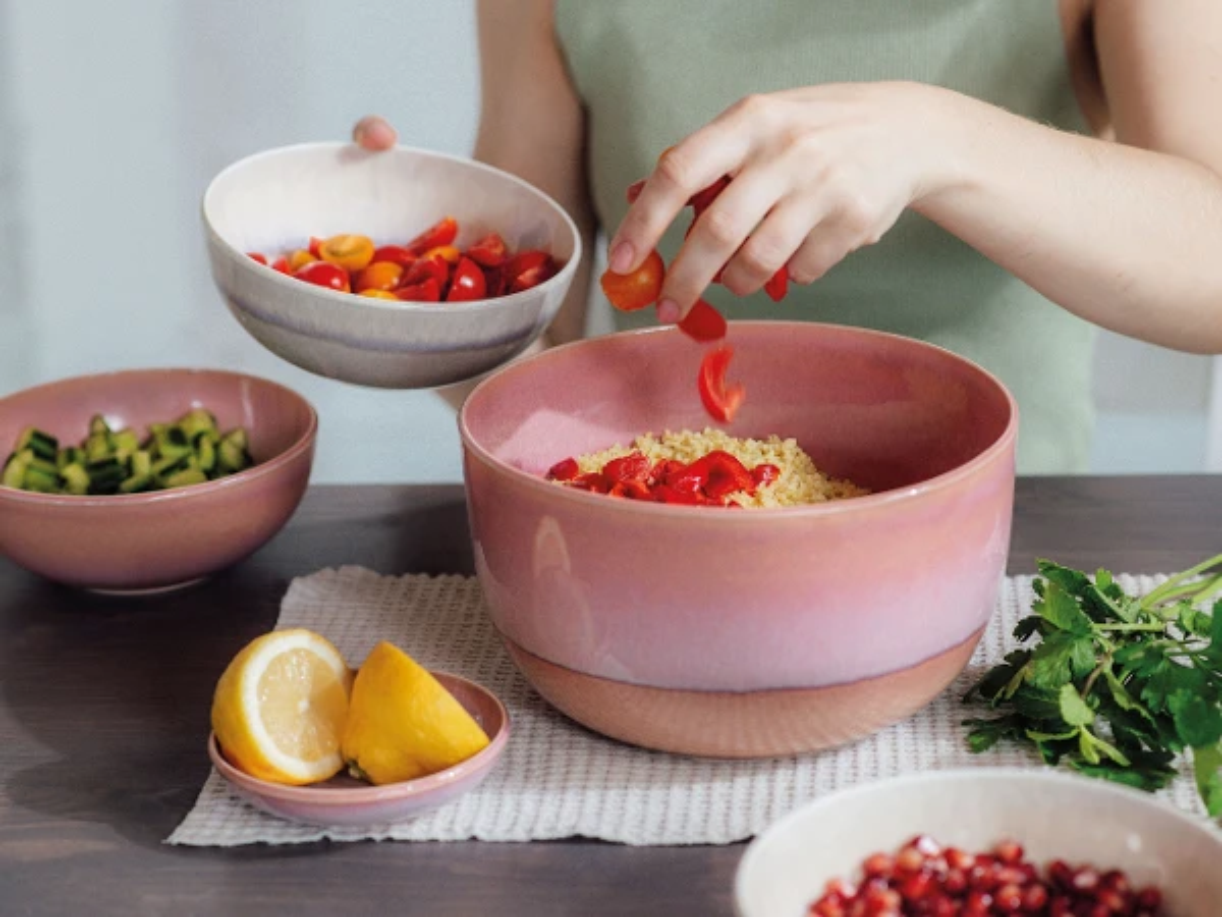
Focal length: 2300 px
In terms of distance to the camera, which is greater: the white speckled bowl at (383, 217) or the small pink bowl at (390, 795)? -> the white speckled bowl
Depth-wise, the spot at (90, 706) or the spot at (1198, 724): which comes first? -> the spot at (1198, 724)
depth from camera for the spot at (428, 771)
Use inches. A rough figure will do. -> 34 inches
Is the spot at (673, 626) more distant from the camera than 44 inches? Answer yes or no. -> no
